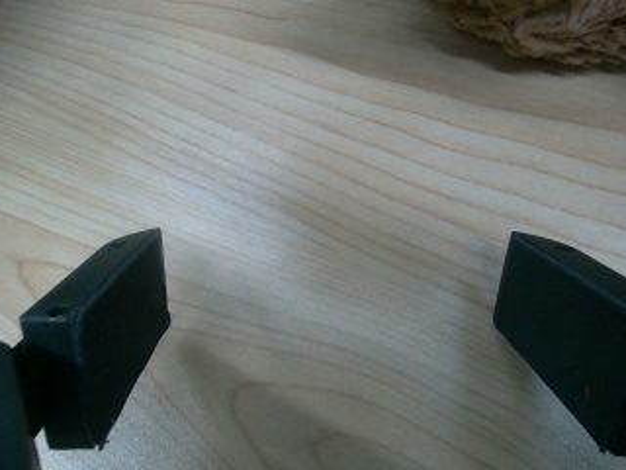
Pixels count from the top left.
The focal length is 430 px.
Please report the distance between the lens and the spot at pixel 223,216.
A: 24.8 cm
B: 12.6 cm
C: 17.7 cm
B: 12.6 cm
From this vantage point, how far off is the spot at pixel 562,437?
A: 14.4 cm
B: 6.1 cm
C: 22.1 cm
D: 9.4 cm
D: 9.4 cm
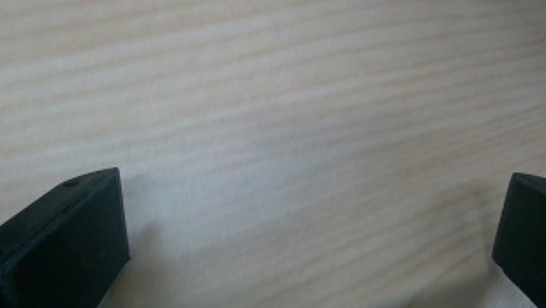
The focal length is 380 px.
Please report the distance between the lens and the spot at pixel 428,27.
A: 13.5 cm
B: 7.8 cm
A: 13.5 cm
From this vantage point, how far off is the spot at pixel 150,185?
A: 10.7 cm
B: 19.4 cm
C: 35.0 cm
A: 10.7 cm
